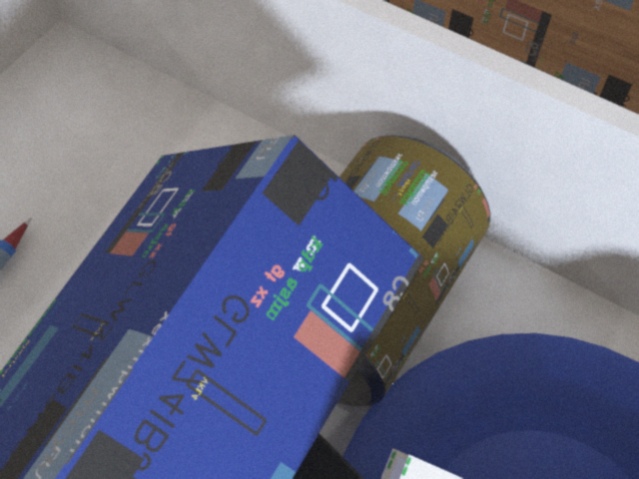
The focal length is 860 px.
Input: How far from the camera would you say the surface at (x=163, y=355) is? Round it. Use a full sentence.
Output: The camera depth at the surface at (x=163, y=355) is 10 inches.
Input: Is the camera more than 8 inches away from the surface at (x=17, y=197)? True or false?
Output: True
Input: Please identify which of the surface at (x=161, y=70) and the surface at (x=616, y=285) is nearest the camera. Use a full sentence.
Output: In this photo, of the surface at (x=161, y=70) and the surface at (x=616, y=285), the one closer to the camera is the surface at (x=616, y=285).
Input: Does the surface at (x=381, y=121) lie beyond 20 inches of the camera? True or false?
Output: False
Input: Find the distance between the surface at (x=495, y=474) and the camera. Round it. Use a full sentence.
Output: Relative to the camera, the surface at (x=495, y=474) sits at a depth of 15 inches.
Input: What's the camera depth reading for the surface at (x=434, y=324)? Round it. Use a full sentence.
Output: The surface at (x=434, y=324) lies at roughly 17 inches from the camera.
